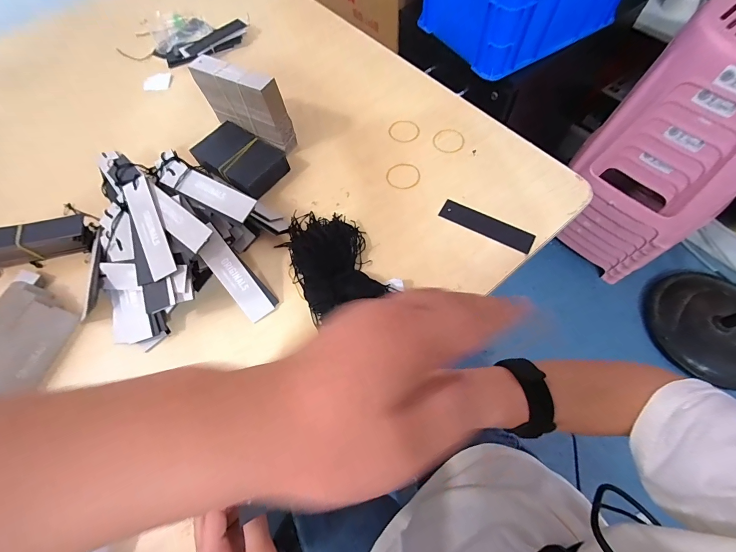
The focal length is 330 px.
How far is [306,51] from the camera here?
614mm

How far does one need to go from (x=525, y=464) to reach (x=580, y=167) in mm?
876

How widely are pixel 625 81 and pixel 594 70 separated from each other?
114mm

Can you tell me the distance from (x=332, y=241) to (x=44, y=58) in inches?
29.45

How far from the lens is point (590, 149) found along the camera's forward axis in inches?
36.85

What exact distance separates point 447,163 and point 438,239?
0.14 meters

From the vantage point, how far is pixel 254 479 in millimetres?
112

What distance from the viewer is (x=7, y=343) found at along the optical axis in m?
0.37

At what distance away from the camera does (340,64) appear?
58.7 cm

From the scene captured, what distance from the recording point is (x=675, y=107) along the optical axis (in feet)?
2.35

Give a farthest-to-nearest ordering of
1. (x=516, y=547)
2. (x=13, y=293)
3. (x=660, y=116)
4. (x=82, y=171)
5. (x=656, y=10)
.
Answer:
(x=656, y=10) → (x=660, y=116) → (x=82, y=171) → (x=13, y=293) → (x=516, y=547)

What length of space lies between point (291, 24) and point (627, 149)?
862mm

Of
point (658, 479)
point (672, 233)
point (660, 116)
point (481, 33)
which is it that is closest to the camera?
point (658, 479)

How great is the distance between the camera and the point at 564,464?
0.58 m

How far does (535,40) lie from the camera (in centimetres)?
68.8

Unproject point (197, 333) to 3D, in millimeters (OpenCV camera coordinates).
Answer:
(-210, 71, 402)

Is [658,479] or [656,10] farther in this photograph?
[656,10]

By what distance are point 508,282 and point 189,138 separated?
1014 mm

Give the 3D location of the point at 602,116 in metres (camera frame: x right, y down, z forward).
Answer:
(0.859, -0.585, 1.191)

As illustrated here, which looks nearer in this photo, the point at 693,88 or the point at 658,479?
the point at 658,479

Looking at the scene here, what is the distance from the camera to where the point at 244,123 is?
0.49 meters

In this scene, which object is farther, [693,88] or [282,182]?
[693,88]

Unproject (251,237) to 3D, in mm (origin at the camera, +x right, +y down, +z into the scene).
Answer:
(-158, -52, 440)
